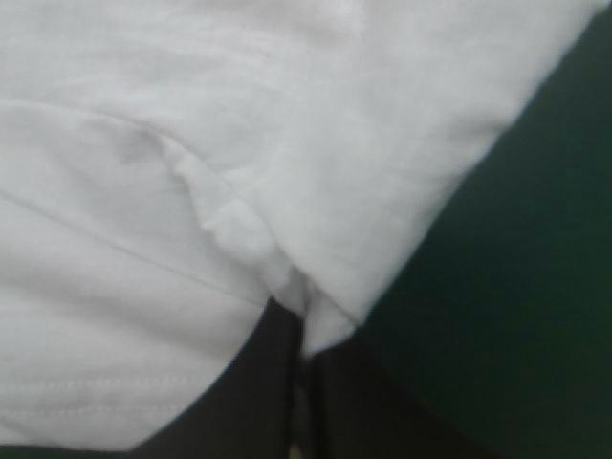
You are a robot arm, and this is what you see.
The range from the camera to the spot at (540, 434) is 4.9 in.
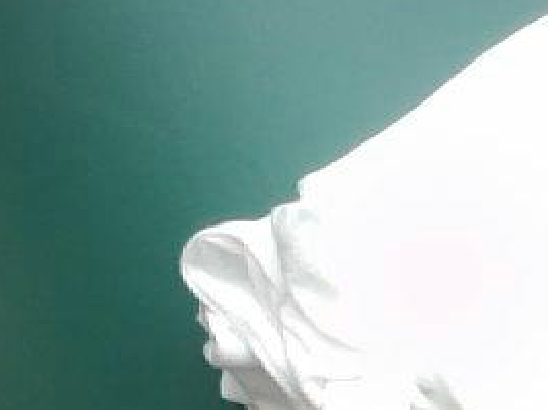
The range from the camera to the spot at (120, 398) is 16.0 in.
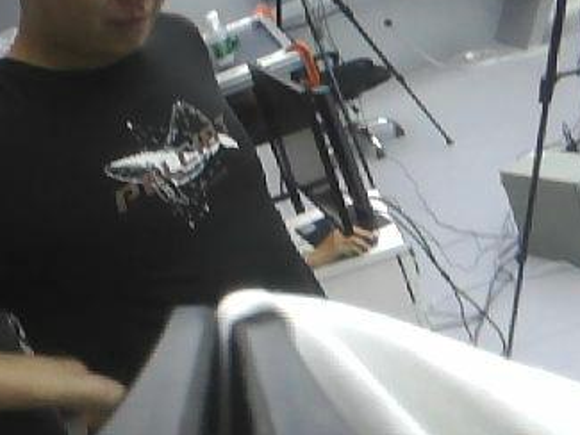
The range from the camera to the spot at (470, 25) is 167.4 in.
